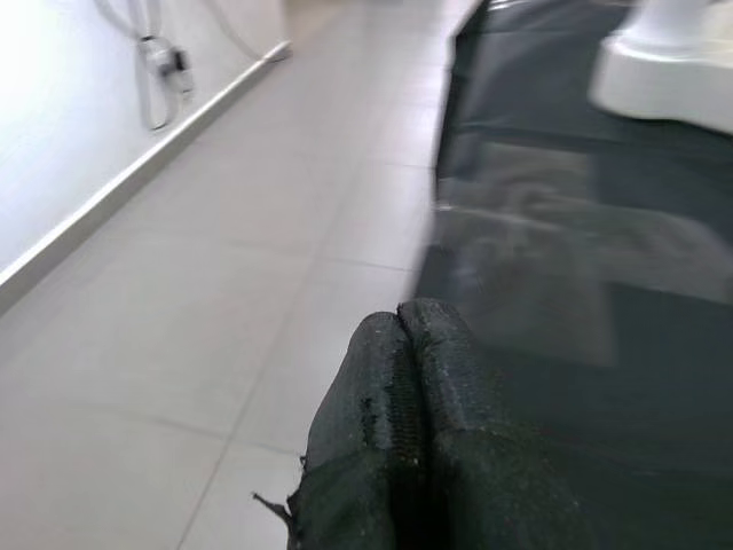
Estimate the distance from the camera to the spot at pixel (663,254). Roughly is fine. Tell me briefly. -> Roughly 9 inches from the viewpoint.
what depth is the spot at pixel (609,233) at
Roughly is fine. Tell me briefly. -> 9 inches or so.
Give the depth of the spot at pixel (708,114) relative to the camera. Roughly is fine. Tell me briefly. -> Maybe 12 inches.
